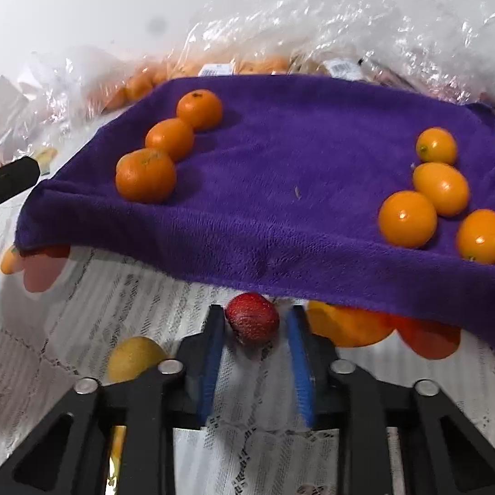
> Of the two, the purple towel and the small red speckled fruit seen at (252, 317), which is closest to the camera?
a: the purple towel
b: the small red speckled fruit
b
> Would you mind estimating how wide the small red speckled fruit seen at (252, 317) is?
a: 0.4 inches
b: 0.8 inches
b
